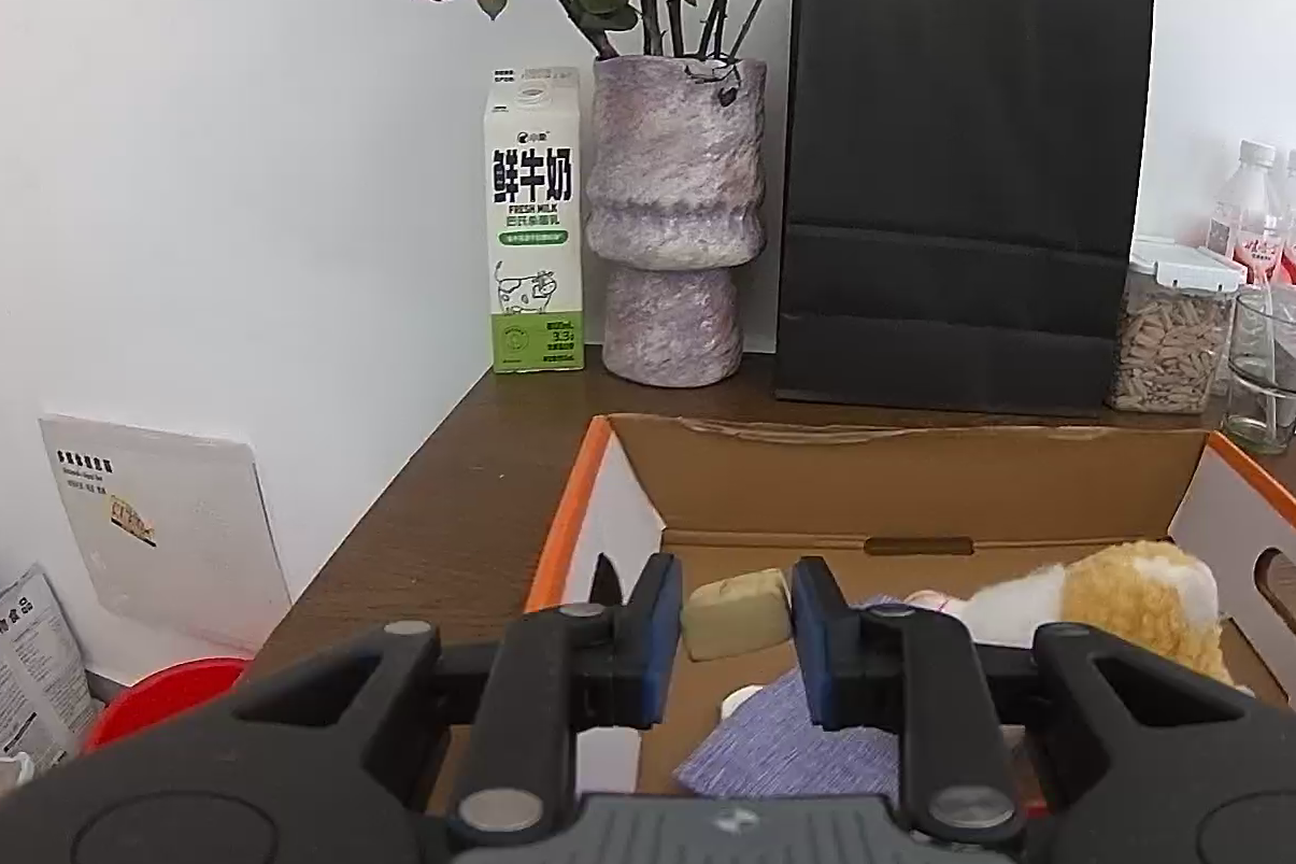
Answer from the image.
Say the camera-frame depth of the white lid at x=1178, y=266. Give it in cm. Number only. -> 53.7
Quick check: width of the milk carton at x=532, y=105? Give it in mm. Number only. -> 70
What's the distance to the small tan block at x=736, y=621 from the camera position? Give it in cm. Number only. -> 13.5
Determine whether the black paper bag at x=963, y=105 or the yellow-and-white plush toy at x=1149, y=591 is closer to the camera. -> yellow-and-white plush toy
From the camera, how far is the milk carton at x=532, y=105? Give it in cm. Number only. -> 55.5
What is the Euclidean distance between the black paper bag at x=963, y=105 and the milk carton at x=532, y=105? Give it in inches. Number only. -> 12.2
